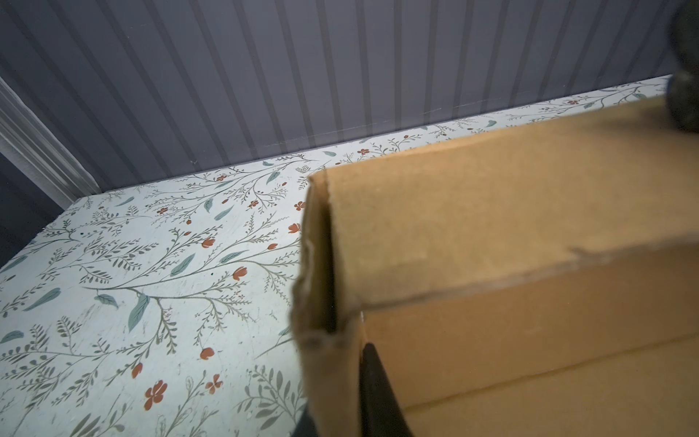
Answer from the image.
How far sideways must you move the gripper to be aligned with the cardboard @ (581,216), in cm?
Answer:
right 5.5 cm
